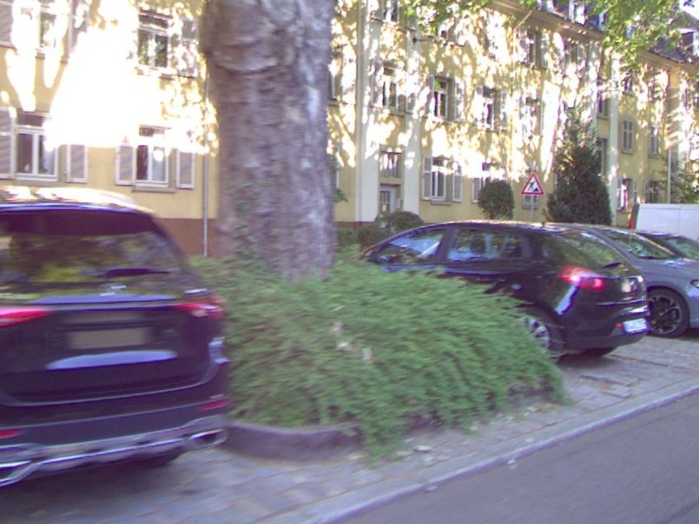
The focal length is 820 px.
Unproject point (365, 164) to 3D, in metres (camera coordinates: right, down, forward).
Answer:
(0.45, -3.09, 27.62)

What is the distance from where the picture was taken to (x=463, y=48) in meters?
32.4

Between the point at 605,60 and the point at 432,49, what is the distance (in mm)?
14386

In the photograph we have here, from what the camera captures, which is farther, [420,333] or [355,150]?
[355,150]

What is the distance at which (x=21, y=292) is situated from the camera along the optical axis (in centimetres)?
357

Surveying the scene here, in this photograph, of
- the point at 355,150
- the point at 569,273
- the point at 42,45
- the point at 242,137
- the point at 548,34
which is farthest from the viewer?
the point at 548,34

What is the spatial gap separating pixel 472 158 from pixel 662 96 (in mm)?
19077

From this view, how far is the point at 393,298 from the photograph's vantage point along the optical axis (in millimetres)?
6656

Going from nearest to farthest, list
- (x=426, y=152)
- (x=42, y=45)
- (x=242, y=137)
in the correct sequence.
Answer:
(x=242, y=137) < (x=42, y=45) < (x=426, y=152)

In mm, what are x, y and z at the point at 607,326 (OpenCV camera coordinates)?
(2495, 606, 8860)

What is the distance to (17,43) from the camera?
1775cm

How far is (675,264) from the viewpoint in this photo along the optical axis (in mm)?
12160

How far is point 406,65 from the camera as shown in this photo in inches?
1153

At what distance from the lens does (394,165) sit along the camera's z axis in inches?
1166

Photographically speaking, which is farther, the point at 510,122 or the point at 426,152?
the point at 510,122

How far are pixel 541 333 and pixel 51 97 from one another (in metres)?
13.8

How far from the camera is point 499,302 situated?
772 centimetres

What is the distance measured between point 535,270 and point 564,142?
26914 mm

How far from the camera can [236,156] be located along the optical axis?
6.99 metres

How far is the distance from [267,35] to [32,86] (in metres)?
13.4

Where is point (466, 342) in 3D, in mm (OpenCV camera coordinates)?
(861, 591, 6653)

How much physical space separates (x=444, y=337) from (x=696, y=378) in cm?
367
